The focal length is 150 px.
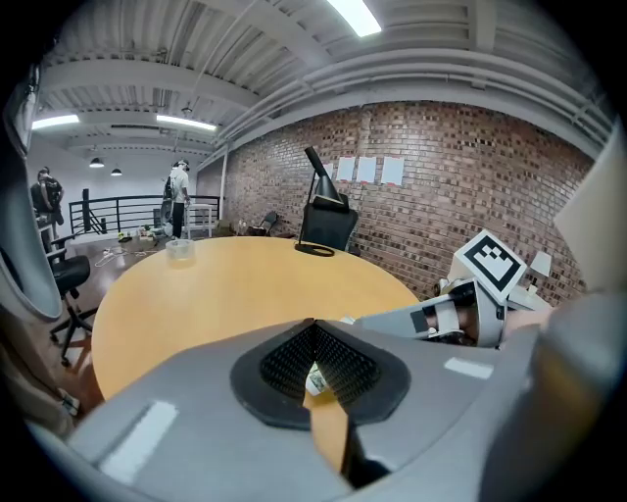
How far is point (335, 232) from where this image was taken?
1.36 meters

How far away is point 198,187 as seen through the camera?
4691mm

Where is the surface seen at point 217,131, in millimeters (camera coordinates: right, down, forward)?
(-2601, -3185, 3008)

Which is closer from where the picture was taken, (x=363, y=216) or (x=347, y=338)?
(x=347, y=338)

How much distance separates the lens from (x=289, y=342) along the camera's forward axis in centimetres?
7.8

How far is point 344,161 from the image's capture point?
65.65 inches

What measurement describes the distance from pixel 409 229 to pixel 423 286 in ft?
2.00

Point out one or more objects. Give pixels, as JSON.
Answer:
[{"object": "cup", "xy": [315, 379]}]

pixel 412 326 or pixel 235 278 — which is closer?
pixel 412 326

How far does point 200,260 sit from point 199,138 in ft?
17.74

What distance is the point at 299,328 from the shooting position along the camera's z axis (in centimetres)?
9.4

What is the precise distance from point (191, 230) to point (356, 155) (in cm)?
419.8

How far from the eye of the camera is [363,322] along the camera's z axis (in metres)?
0.14

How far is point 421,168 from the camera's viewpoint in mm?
1167

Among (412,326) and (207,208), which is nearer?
(412,326)

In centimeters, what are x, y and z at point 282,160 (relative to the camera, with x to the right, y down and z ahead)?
(-53.6, -154.8, 235.7)

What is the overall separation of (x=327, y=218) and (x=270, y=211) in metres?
1.66

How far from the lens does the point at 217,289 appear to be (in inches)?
13.25
